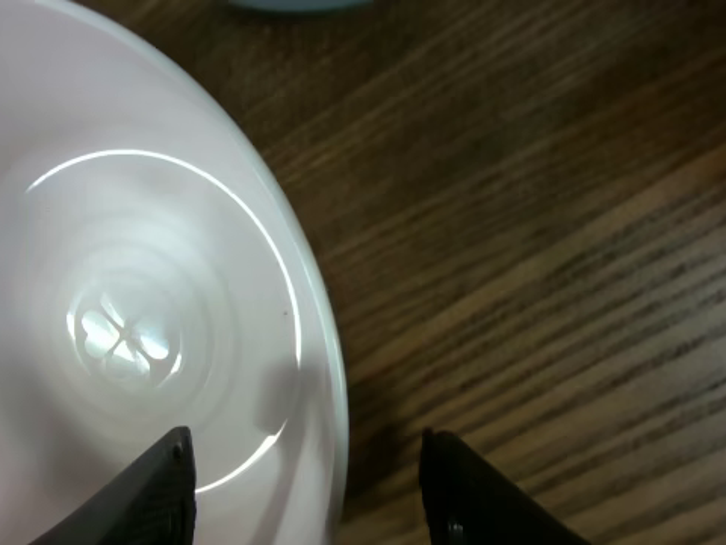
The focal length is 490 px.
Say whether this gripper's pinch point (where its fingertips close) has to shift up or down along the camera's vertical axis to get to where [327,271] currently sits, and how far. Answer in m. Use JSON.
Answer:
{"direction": "up", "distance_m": 0.035}

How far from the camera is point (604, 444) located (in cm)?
10.5

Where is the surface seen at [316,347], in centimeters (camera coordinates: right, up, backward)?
(-1.0, -1.6, -10.3)

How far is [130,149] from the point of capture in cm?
10.1

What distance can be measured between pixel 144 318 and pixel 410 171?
6.7 cm

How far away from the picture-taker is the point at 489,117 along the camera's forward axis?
100 millimetres

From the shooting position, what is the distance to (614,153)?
0.098m

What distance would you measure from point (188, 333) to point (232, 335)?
0.011 m

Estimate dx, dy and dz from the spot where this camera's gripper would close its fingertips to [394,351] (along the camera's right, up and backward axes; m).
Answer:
(0.015, 0.017, -0.013)

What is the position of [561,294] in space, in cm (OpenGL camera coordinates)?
(4.0, -0.4, -10.2)

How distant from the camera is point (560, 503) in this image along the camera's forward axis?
0.107 meters

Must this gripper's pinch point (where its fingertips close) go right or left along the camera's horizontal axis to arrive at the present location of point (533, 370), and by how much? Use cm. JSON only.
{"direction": "right", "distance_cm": 4.3}

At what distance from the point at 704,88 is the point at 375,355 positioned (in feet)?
0.263

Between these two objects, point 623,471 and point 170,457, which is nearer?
point 170,457

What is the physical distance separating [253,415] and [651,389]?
0.270 feet

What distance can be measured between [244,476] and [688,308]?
0.323 feet

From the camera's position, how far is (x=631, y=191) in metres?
0.099

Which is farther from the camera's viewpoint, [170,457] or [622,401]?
[622,401]

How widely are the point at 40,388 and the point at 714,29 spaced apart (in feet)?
0.528

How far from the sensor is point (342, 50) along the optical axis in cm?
10.2

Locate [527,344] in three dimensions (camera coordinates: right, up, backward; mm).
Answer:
(33, -15, -104)

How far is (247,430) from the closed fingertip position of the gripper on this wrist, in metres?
0.023

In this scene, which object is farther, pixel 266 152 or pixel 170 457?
pixel 266 152

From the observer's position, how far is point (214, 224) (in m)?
0.102

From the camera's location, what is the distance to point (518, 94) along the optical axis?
99 millimetres
